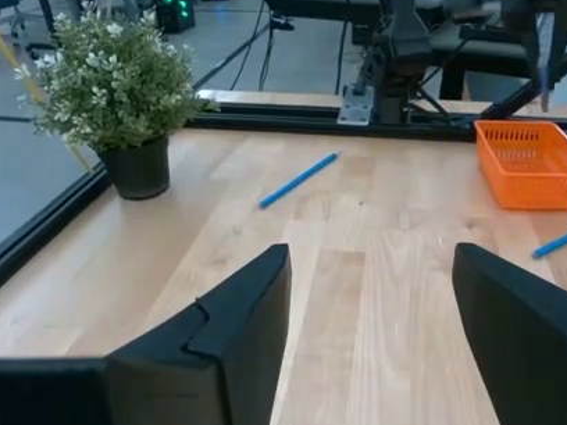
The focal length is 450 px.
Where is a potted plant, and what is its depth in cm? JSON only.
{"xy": [114, 75], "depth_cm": 44.1}
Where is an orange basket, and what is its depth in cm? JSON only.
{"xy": [552, 186], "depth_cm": 52.1}
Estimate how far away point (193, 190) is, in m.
0.58
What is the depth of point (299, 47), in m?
3.55
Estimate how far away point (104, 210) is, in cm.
54.6
